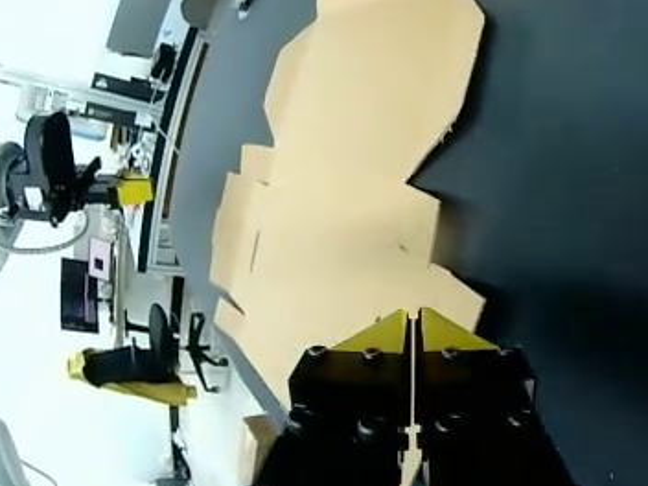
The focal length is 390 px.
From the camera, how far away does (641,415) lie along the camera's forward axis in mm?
107

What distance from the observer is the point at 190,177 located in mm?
674

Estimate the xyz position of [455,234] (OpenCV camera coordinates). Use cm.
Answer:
(6.8, -0.4, 19.4)

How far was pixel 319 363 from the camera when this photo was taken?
8.7 cm

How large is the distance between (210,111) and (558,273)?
60.9 cm

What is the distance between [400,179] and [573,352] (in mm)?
139

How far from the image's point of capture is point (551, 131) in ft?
0.487

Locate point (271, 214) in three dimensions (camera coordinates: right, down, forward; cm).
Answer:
(-5.1, -2.6, 37.3)

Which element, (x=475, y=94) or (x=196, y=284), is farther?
(x=196, y=284)

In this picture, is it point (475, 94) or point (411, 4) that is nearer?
point (475, 94)

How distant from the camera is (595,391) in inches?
4.94

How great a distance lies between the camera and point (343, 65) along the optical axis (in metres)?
0.293

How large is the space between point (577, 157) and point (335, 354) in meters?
0.131

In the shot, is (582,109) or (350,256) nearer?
(582,109)

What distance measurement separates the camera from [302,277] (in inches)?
12.44

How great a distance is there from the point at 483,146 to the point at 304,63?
229mm

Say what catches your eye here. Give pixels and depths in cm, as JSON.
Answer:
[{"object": "cardboard", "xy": [348, 157], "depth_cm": 27.3}]

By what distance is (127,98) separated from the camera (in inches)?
48.81
